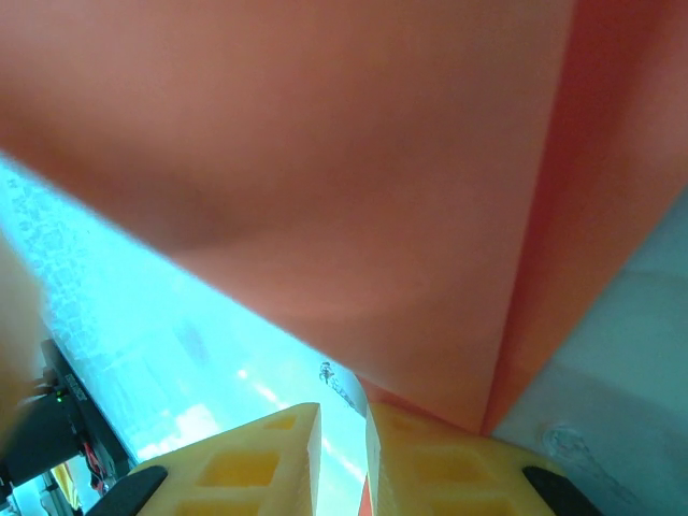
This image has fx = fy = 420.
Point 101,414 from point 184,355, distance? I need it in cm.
24.0

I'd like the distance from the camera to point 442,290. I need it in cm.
7.2

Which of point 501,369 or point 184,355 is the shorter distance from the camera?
point 501,369

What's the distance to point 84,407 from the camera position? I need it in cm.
34.9

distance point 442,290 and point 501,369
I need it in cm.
1.6

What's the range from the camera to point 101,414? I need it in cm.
34.5

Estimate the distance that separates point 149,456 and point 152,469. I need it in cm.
24.4

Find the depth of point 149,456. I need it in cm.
26.7

